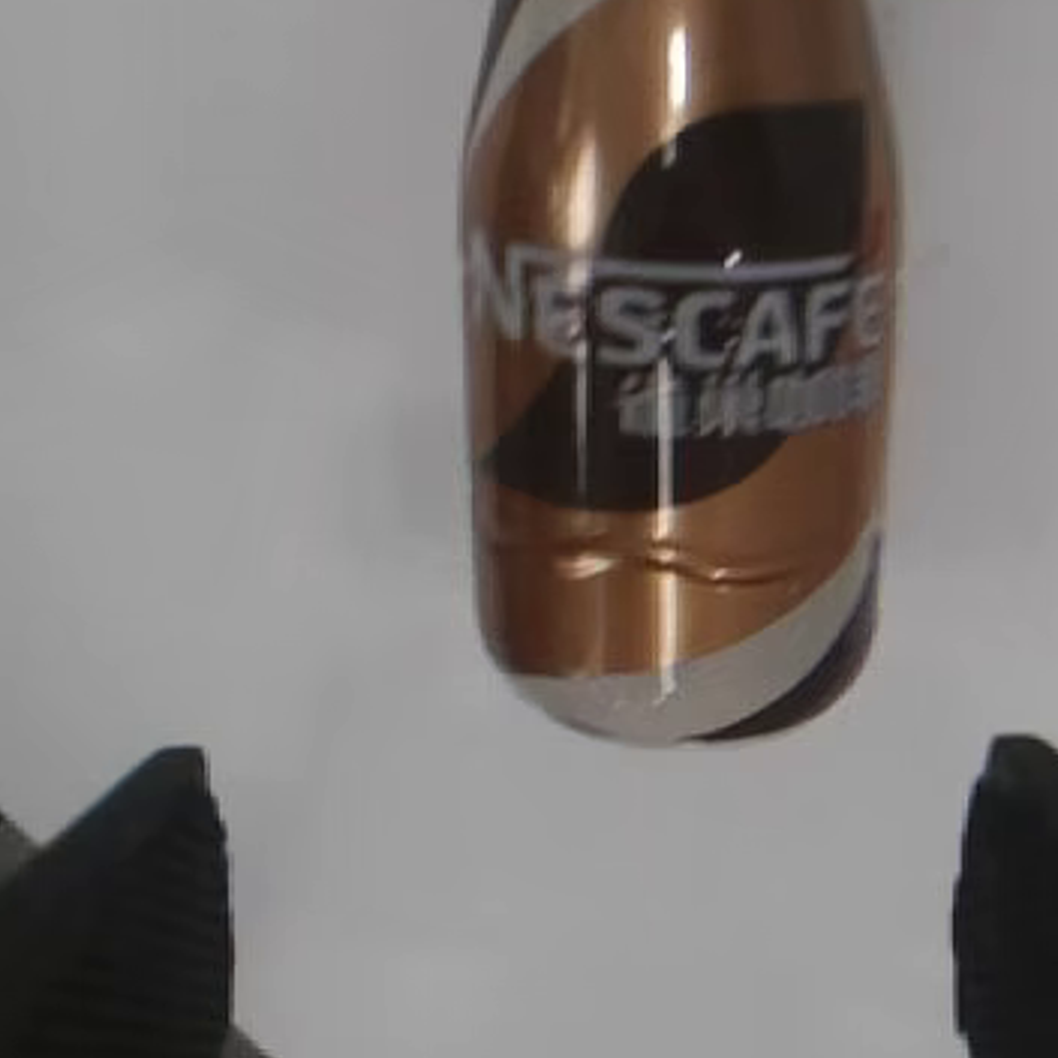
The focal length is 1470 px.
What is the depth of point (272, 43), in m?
0.21
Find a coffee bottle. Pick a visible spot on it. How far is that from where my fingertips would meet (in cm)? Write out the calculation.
Where the fingertips would meet: at (587, 785), depth ≈ 12.1 cm
Coffee bottle: at (677, 293), depth ≈ 17.0 cm
Ahead = object depth − fingertip depth = 17.0 − 12.1 = 4.9 cm
Right of the fingertips ≈ 1.0 cm
Down from the fingertips ≈ -4.7 cm
Straight-line distance = √(ahead² + right² + down²) = √(4.9² + 1.0² + (-4.7)²) = 6.9 cm
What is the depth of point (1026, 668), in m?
0.25
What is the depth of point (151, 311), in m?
0.23
